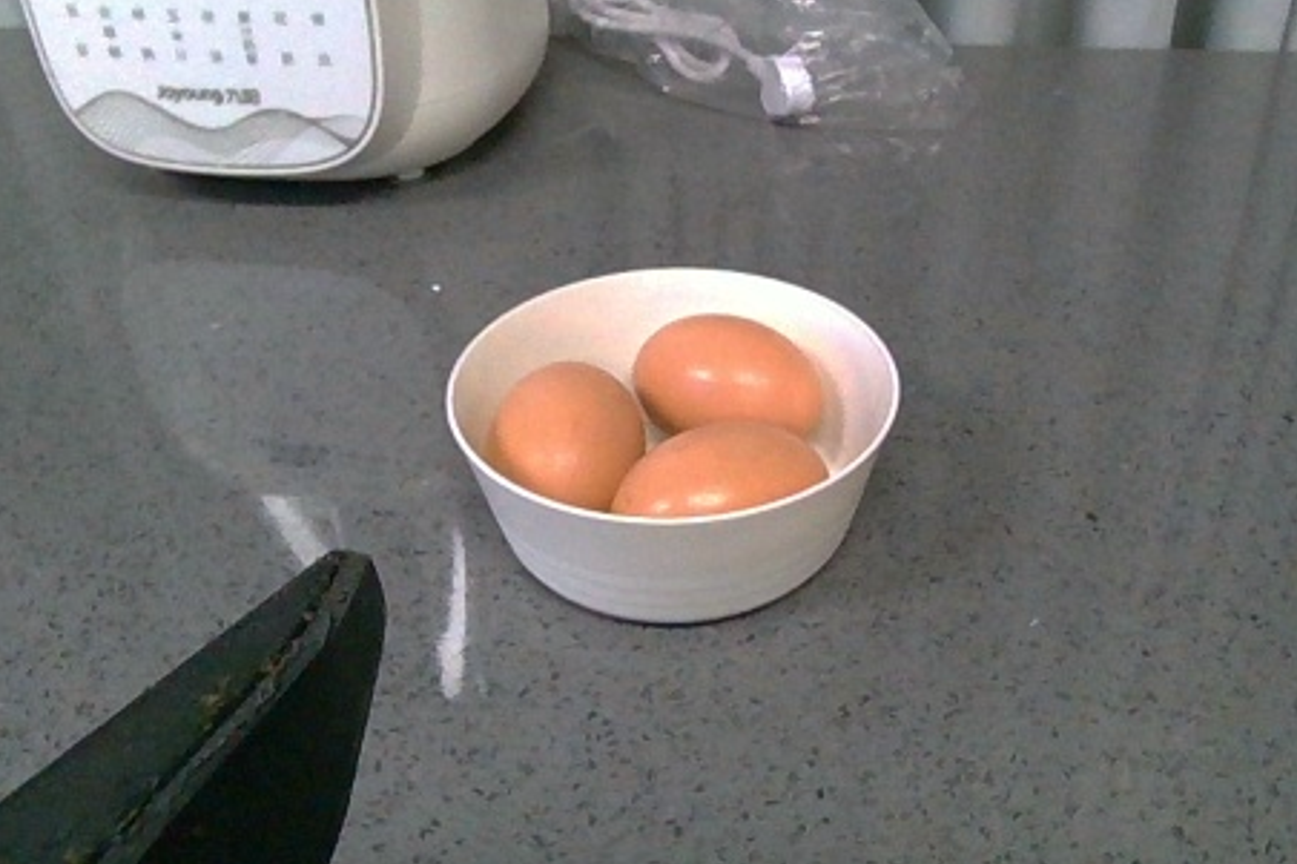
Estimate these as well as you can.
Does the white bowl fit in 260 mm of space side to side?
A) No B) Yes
B
